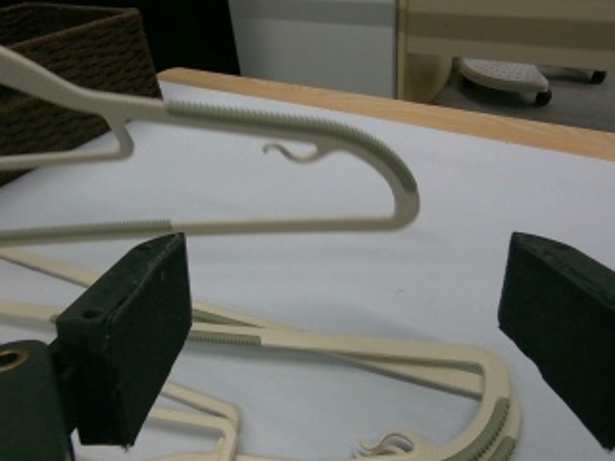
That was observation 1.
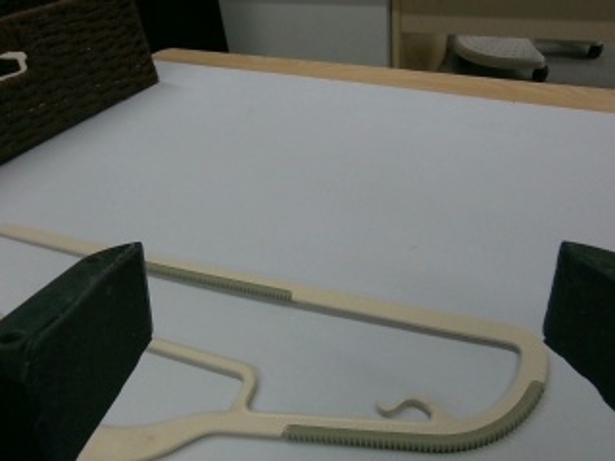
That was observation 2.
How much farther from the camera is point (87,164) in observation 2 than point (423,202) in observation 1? 6.8 cm
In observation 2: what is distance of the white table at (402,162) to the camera Approximately 33.9 cm
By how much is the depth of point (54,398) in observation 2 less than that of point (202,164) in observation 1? 37.1 cm
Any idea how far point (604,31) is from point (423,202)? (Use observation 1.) Approximately 118.4 cm
